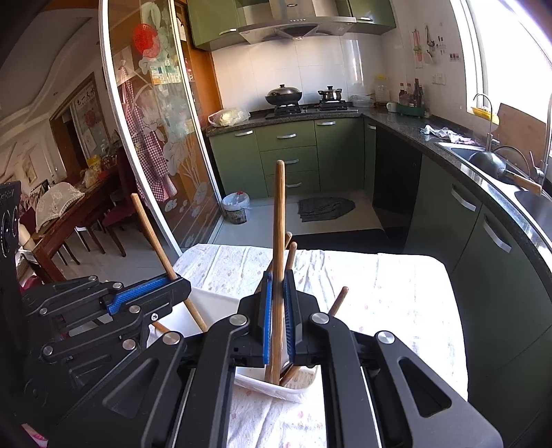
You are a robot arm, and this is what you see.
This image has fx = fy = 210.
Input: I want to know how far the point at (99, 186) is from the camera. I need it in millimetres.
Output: Approximately 1403 millimetres
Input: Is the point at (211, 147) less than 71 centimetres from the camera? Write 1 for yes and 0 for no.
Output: 0
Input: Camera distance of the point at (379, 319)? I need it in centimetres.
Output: Approximately 27.8 centimetres
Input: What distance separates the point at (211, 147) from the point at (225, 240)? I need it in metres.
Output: Approximately 0.796 metres
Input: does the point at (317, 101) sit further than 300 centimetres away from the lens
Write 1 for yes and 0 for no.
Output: 0
